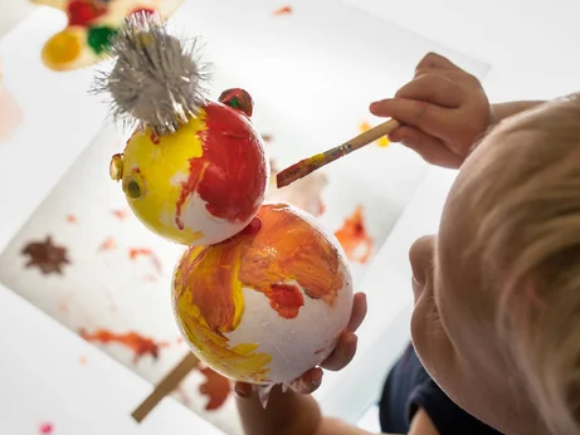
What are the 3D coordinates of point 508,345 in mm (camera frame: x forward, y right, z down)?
(322, 110, 64)

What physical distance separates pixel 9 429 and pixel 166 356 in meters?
0.19

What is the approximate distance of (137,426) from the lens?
72cm

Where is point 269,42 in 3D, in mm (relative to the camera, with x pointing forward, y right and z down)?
(851, -27, -233)

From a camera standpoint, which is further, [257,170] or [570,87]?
[570,87]

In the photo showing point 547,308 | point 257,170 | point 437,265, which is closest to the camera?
point 547,308

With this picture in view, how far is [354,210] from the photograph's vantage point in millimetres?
769

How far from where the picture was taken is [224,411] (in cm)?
72

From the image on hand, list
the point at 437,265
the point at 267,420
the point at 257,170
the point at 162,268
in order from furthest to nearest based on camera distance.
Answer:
the point at 162,268 → the point at 267,420 → the point at 257,170 → the point at 437,265

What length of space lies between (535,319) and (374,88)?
0.57 meters

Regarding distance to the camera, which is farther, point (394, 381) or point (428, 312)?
point (394, 381)

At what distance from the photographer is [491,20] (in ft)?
2.84

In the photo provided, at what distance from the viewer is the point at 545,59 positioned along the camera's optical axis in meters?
0.84

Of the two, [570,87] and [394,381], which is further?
[570,87]

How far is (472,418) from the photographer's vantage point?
0.56 meters

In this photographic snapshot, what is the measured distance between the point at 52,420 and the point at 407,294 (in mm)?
432

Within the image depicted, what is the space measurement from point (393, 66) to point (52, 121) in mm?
448

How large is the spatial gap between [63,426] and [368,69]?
57 cm

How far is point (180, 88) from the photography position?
1.33ft

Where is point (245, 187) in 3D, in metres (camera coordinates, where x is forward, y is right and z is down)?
(0.44, -0.03, -0.02)

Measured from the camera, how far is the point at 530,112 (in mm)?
333

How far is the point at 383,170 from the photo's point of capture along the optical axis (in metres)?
0.79

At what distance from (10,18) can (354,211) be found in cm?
54
